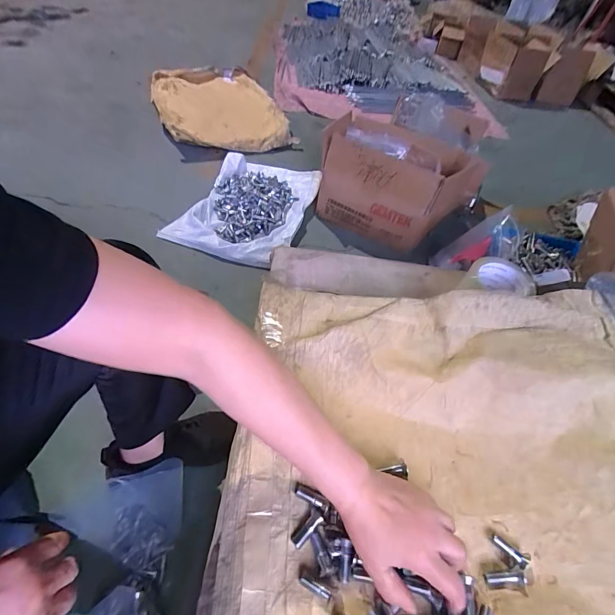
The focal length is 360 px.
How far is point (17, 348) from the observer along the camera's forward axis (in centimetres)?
37.8

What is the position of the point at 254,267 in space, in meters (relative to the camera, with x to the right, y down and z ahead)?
(-0.149, -0.114, 1.021)

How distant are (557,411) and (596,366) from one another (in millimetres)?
81

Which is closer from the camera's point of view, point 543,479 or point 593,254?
point 543,479

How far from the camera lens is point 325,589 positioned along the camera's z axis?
322 mm

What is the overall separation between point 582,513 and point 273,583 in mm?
336

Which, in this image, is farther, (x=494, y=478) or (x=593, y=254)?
(x=593, y=254)

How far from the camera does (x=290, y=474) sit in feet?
1.256

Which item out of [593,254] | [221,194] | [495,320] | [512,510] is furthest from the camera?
[221,194]

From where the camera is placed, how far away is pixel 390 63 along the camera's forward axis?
2.342 meters

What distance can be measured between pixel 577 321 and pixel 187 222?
0.965 metres

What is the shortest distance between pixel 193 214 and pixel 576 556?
1096 mm

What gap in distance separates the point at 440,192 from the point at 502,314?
60.8 centimetres

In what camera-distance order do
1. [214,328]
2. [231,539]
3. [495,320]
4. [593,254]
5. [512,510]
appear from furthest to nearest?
[593,254] → [495,320] → [512,510] → [231,539] → [214,328]

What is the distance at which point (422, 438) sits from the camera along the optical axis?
434 mm

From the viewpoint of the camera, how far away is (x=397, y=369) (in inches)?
18.10

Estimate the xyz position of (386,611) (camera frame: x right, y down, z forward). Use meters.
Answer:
(0.070, 0.270, 0.320)

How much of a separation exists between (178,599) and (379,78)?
95.40 inches

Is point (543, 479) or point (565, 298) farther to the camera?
point (565, 298)

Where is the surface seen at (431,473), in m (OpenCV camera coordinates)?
(0.142, 0.191, 0.415)

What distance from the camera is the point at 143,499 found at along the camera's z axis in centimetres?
60.3

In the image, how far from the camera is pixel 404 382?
456 mm

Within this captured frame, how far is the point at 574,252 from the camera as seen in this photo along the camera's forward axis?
1065 millimetres
